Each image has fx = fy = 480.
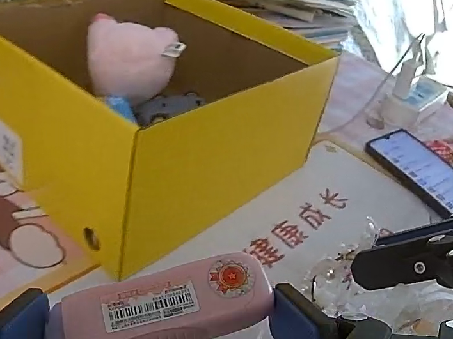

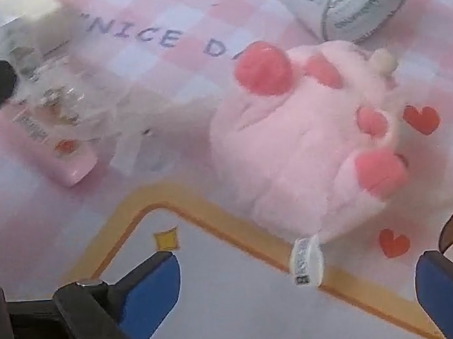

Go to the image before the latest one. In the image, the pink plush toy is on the left.
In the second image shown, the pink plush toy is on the right.
